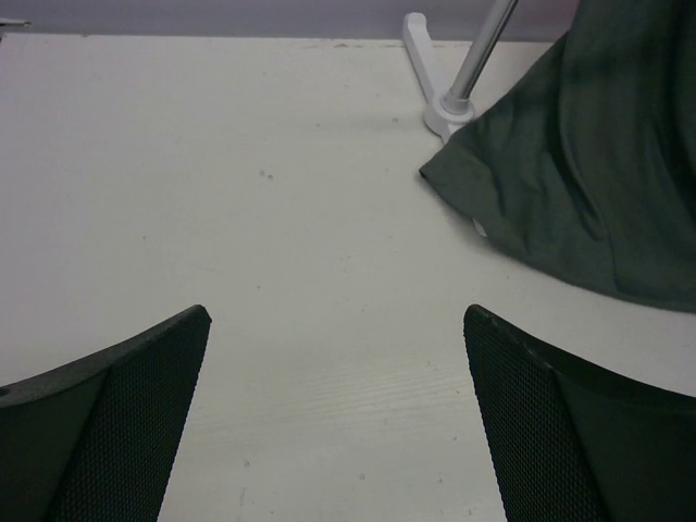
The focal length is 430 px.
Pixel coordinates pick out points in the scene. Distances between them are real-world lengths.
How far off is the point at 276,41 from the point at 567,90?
1.259ft

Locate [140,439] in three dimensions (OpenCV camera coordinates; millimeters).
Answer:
(-51, 42, 100)

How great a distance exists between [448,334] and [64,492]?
366mm

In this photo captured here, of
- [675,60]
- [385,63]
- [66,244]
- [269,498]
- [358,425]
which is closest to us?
[269,498]

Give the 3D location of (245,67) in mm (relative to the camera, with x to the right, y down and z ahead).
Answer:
(-142, -255, 546)

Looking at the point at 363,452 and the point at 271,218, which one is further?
the point at 271,218

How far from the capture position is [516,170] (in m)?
0.52

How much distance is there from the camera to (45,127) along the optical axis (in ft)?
1.51

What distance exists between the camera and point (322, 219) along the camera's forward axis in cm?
45.4

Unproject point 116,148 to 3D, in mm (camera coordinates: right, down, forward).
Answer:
(-262, -127, 462)

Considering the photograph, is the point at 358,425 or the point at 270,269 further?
the point at 270,269

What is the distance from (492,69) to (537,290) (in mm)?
352

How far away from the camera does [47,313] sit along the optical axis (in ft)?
1.22

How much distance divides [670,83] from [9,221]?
71.6cm

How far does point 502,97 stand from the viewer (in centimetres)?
54.2

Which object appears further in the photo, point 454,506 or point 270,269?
point 270,269

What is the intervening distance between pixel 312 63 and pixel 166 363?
1.778ft

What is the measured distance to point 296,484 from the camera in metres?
0.33

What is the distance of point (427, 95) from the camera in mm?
552

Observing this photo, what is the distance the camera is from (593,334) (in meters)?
0.43

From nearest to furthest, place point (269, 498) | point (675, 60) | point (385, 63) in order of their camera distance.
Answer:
1. point (269, 498)
2. point (675, 60)
3. point (385, 63)

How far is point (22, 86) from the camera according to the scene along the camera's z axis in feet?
1.59

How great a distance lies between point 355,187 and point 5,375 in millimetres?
363
